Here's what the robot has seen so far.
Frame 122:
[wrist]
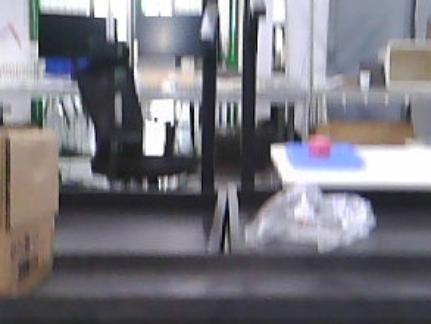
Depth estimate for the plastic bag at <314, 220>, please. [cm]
166.6cm.
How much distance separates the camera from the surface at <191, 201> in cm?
186.6cm.
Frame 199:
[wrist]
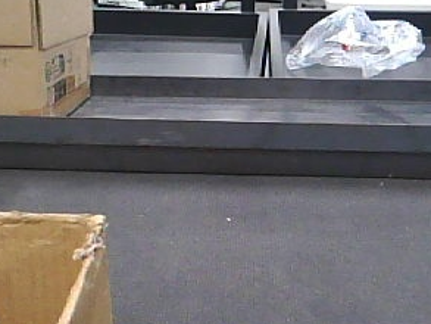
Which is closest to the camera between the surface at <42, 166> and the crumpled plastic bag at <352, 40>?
The surface at <42, 166>.
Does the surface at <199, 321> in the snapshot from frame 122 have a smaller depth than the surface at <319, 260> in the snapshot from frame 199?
No.
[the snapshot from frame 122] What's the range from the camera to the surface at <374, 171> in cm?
233.1cm.
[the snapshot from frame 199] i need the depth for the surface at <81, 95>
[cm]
108.8cm.
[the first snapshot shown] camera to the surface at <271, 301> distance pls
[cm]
97.6cm.
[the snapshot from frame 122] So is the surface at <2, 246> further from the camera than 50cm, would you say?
Yes.
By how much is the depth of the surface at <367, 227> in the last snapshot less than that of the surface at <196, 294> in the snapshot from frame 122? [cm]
14.8cm.
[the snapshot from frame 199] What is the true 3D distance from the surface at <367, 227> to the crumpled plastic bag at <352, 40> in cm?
84.2cm.
